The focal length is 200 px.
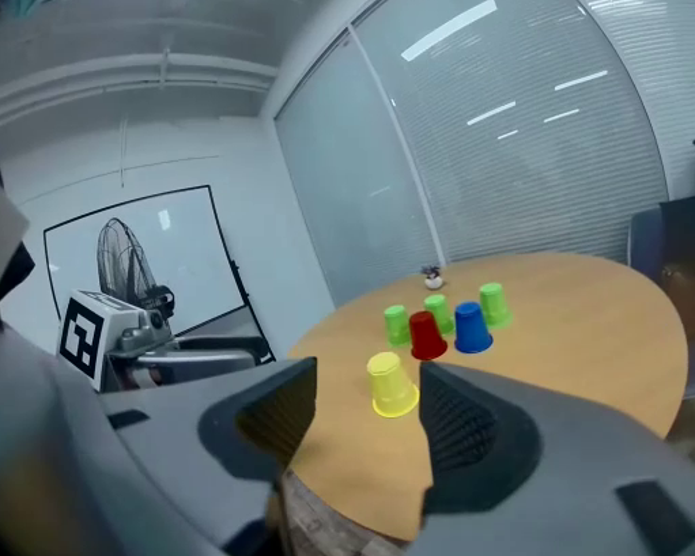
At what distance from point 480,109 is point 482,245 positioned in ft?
2.047

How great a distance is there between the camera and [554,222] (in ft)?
1.892

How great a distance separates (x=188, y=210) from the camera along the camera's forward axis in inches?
46.19

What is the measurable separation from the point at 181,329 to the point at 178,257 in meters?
0.455

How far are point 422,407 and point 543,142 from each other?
1.006m

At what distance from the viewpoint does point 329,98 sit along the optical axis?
111.7 cm

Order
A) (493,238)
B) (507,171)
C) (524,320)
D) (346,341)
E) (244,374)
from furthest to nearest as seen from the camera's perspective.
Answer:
(493,238) > (507,171) > (346,341) > (524,320) > (244,374)

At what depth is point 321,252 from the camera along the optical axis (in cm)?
174.5

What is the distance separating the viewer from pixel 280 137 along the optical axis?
1.633 m

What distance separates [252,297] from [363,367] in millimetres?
1419

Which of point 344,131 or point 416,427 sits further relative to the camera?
point 344,131

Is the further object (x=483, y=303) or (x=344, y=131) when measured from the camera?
(x=344, y=131)

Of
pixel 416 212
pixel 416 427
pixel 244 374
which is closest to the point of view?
pixel 244 374

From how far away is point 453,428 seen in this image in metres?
0.076

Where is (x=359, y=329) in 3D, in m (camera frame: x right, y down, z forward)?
(0.036, 0.156, 0.615)

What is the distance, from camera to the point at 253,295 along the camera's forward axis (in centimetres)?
160.0

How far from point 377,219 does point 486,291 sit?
0.951m

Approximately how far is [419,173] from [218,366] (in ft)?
3.583

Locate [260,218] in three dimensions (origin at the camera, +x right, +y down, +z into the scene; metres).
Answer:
(-0.762, -0.507, 1.682)

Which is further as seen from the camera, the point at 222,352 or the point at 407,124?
the point at 407,124

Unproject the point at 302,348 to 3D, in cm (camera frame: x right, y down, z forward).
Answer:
(-13.9, 21.8, 62.2)

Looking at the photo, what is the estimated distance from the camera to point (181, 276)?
1147 mm

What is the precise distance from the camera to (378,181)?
1.114 m
